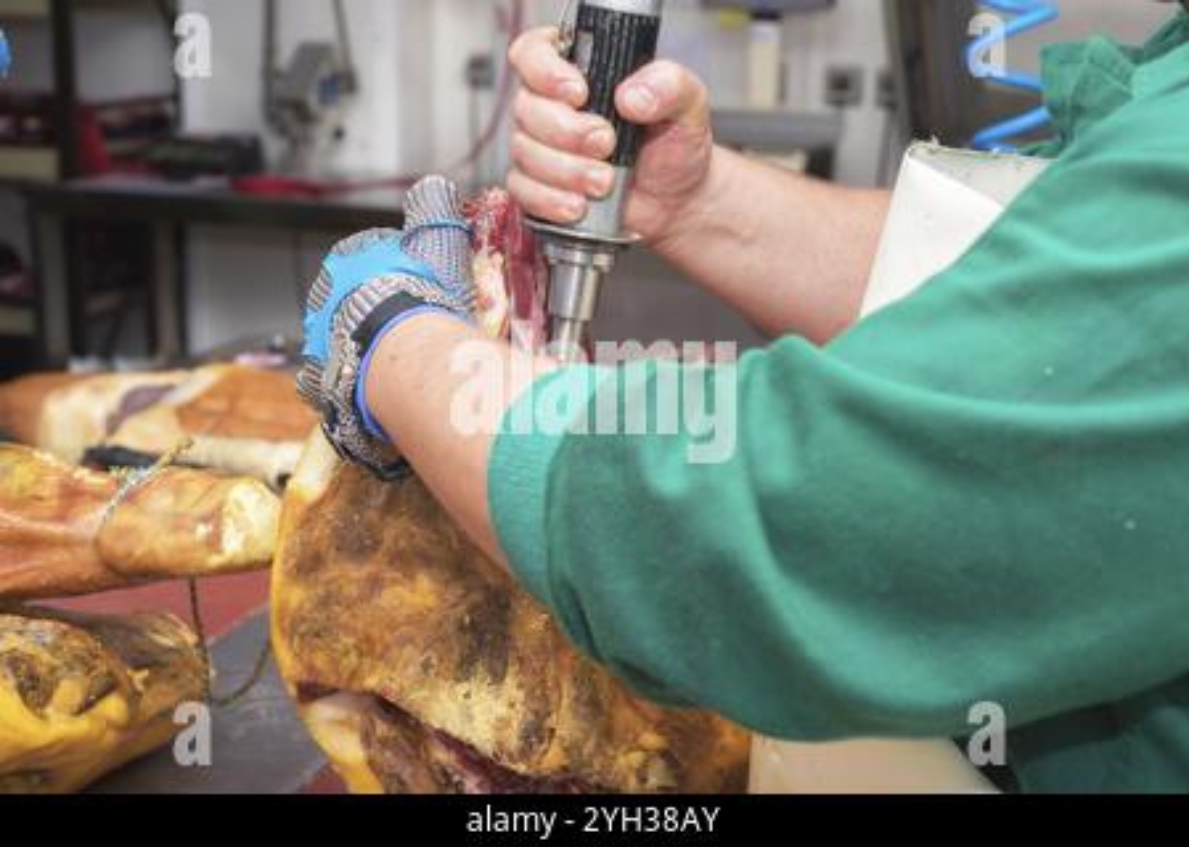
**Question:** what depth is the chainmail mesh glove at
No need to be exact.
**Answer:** 1039 mm

